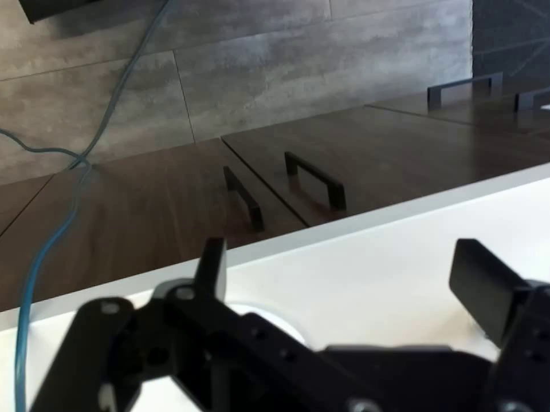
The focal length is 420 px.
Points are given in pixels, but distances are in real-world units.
direct distance pixel (485, 203)–pixel (332, 180) - 0.173 m.
additional distance pixel (332, 180) beyond pixel (210, 285) - 0.414 m.
pixel (485, 203) camera range - 0.458 m.
estimated depth of pixel (78, 261) - 0.499 m.
